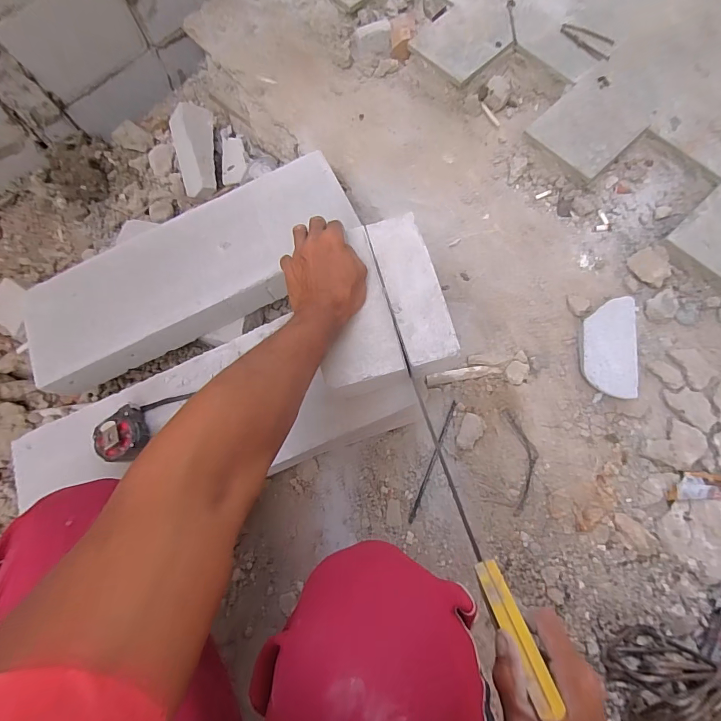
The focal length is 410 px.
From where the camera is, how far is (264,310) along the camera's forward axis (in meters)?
0.798

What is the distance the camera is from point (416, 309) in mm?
478

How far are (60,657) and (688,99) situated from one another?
104.0cm

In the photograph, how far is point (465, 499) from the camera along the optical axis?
0.620 meters

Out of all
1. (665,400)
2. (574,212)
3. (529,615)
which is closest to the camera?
(529,615)

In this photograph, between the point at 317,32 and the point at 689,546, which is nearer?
the point at 689,546

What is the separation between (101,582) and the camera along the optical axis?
0.187 m

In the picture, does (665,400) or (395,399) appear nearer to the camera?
(395,399)

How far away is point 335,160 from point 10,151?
2.446 ft

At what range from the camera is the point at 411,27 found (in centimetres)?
81.1

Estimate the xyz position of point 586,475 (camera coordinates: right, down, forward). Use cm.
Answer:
(32.8, 16.6, 59.3)

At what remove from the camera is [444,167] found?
2.515 feet

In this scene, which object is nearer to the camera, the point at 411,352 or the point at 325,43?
the point at 411,352

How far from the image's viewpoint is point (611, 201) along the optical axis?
70.9 cm

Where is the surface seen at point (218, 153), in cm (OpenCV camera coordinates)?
(-31.4, -45.6, 90.1)

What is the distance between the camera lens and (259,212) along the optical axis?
26.80 inches

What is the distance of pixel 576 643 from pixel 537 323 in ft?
1.484

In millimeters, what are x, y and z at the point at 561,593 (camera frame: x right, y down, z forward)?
(272, 315, 552)

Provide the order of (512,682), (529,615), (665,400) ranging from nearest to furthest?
(512,682) < (529,615) < (665,400)

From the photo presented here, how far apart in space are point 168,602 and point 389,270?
1.317ft

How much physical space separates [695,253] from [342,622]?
0.750 meters

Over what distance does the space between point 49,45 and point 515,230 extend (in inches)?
39.54

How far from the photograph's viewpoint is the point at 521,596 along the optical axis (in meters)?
0.564
